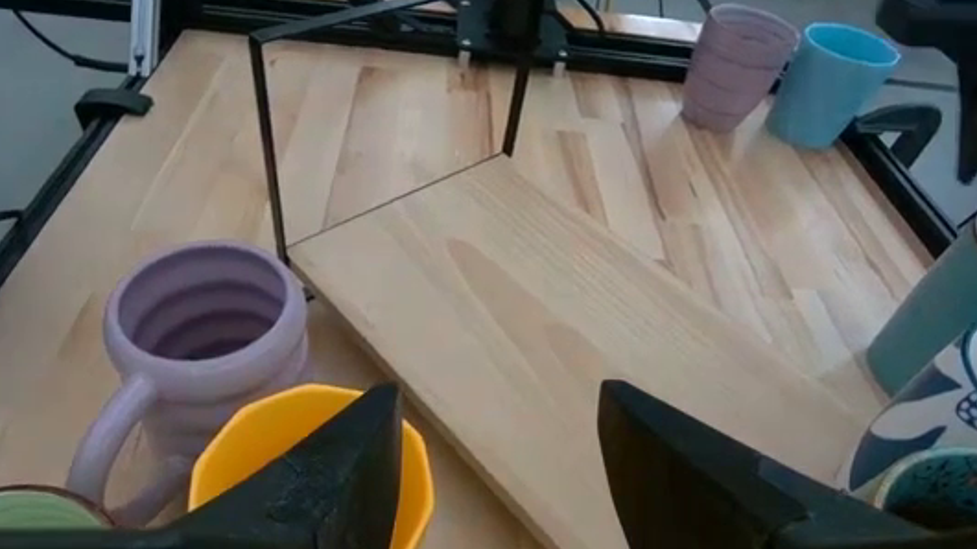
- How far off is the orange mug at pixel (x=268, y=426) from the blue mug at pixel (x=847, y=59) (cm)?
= 63.5
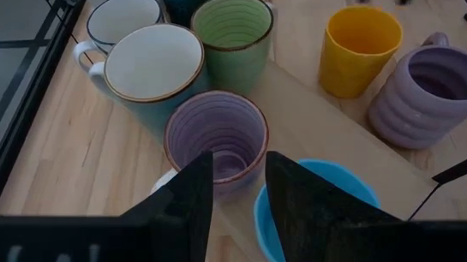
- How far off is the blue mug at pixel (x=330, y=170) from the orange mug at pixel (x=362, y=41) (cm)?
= 25.9
